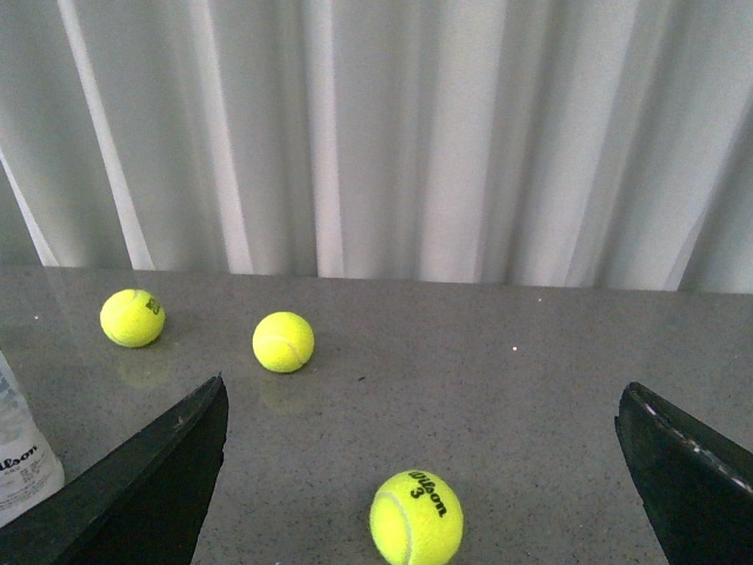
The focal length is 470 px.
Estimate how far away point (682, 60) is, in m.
0.567
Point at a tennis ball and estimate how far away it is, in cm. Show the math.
Position in the image: (417, 514)
Endpoints: (370, 517), (462, 517)
Apparent span = 462 - 370 = 92 px
Actual span ≈ 6.6 cm
Distance from the camera = focal length × actual span / apparent span = 470 × 6.6 / 92 = 33.7 cm
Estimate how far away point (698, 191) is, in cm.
63.1
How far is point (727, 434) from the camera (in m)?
0.463
